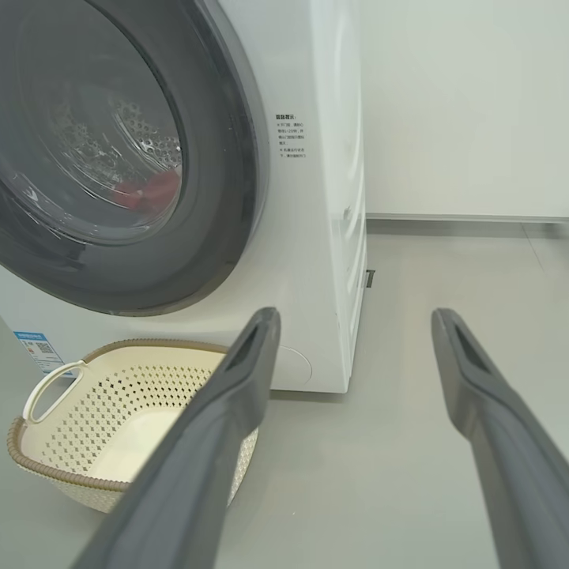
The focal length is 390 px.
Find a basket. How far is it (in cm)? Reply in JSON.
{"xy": [85, 445], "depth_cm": 57.3}
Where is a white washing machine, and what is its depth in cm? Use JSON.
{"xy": [212, 222], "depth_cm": 44.2}
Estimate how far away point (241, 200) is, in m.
0.409
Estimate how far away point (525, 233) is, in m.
1.182
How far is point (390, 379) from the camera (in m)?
0.730
